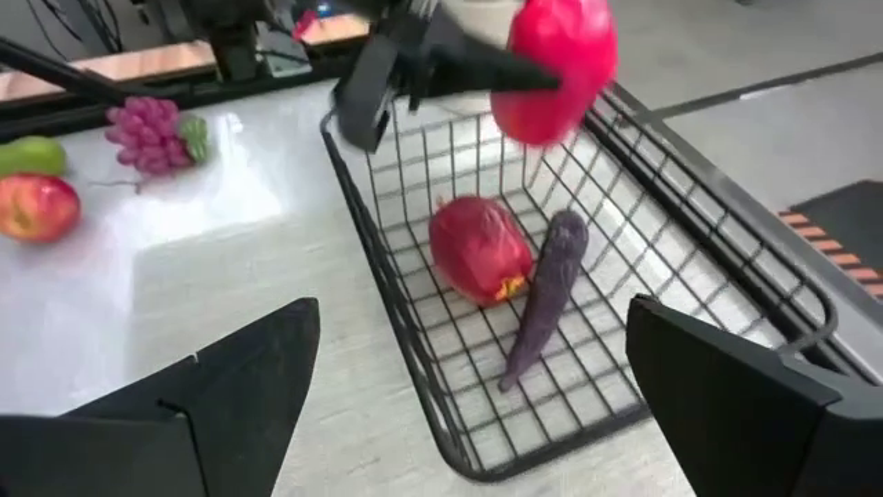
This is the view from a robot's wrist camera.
Estimate the position of the dark eggplant with respect to the gripper's fingertips: three numbers x, y, z in m, camera axes x right, y down, z forward.
Answer: (0.073, 0.013, 0.241)
